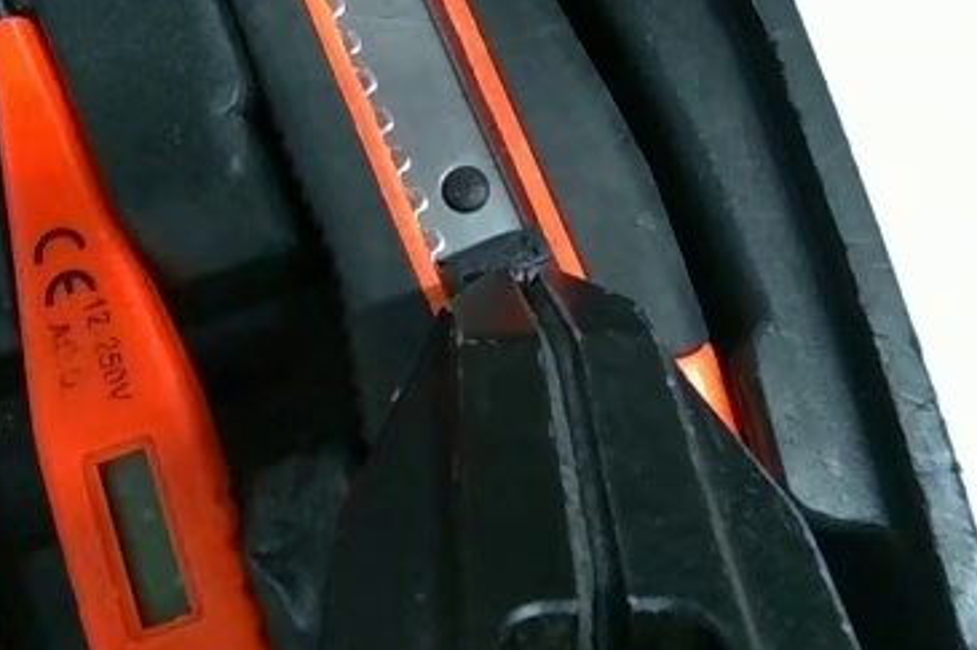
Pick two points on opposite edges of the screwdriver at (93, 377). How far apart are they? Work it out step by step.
Real size ≈ 1.6 cm
Opposite edges: (30, 393), (186, 354)
Apparent size = √((186 - 30)² + (393 - 354)²) = 161 px
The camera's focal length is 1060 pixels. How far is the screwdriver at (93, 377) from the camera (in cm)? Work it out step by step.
Distance from the camera = focal length · real size / apparent size = 1060 · 1.6 / 161 = 10.5 cm
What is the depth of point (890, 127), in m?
0.12
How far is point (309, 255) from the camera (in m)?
0.11
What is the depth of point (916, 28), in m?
0.12
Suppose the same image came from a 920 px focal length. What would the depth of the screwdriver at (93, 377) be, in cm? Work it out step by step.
Distance from the camera = focal length · real size / apparent size = 920 · 1.6 / 161 = 9.1 cm
